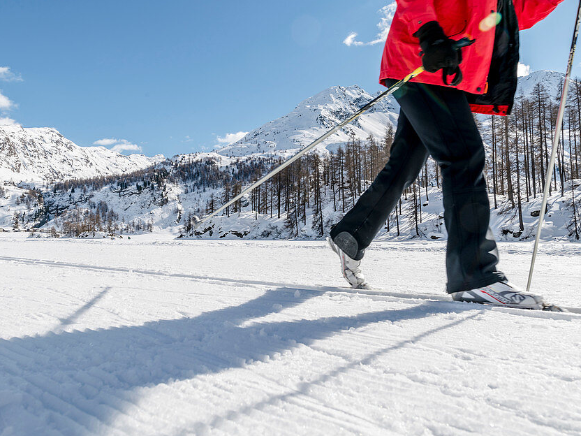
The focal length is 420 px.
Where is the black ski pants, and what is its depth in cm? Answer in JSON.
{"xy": [459, 182], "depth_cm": 130.2}
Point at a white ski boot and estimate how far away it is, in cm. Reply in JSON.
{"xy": [501, 296], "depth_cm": 117.1}
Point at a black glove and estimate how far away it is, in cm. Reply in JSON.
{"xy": [439, 52], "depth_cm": 121.2}
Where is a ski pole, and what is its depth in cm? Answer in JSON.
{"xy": [560, 114], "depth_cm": 147.0}
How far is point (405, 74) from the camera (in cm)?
141.8
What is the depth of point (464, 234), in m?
1.26
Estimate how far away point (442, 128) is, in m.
1.32
